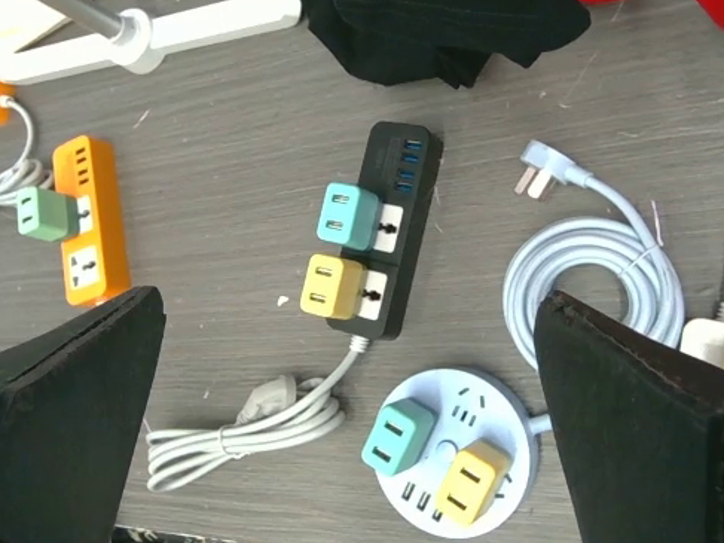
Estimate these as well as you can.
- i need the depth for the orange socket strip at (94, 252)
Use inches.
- 22.8 inches
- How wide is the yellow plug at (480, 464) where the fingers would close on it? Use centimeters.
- 2.9 centimeters
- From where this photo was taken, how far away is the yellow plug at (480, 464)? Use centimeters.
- 36.9 centimeters
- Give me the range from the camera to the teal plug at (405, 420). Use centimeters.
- 39.1 centimeters
